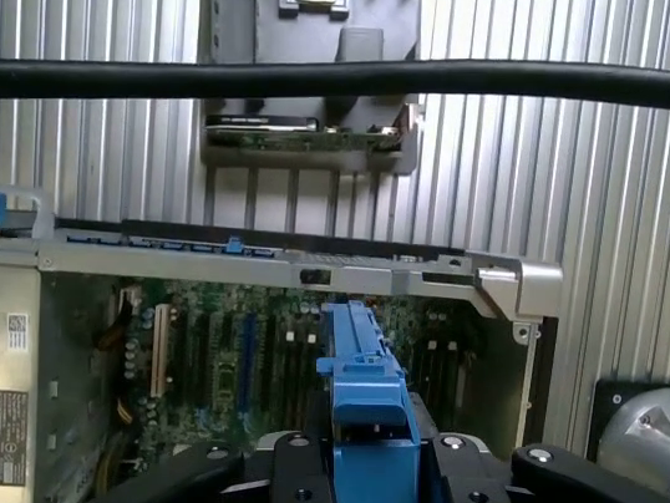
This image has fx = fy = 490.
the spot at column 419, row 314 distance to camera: 48.1 centimetres
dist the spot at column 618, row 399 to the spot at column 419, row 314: 24.7 centimetres
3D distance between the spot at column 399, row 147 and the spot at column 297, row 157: 9.9 centimetres
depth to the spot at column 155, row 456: 46.3 centimetres
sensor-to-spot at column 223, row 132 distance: 39.7 centimetres
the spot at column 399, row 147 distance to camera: 44.3 centimetres
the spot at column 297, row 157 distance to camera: 47.4 centimetres
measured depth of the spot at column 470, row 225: 49.7 centimetres
